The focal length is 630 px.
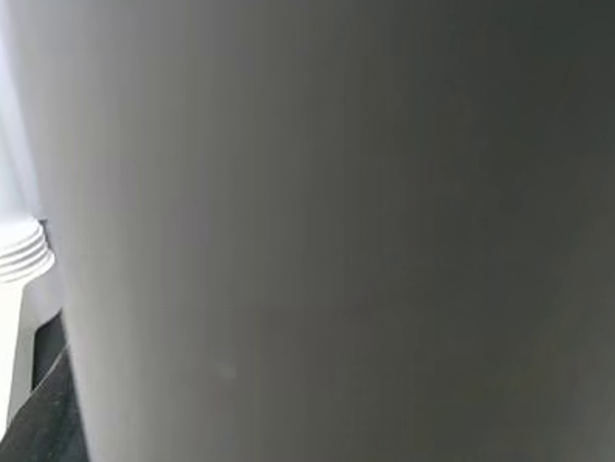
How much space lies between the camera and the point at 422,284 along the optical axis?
5.1cm

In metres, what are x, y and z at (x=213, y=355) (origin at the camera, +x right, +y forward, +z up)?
(-0.008, 0.053, -0.011)

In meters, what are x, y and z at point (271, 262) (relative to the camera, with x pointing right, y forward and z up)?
(-0.003, 0.049, -0.002)

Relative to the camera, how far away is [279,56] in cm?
4.3

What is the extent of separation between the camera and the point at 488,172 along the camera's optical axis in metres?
0.047

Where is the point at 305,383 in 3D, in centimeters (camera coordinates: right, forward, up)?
(0.0, 5.4, -1.3)

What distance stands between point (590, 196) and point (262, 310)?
2.7 cm

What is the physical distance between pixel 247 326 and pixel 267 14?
0.024 meters

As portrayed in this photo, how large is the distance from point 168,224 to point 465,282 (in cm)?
2.4

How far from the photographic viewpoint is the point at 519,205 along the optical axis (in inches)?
1.92

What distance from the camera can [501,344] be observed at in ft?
0.178

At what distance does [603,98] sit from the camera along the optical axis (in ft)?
0.155

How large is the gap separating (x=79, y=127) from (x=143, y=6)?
0.013 meters

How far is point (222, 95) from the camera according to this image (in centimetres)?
4.4

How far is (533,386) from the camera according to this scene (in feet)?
0.188

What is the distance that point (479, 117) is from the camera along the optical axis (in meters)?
0.045

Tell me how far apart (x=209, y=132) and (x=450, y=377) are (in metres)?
0.029
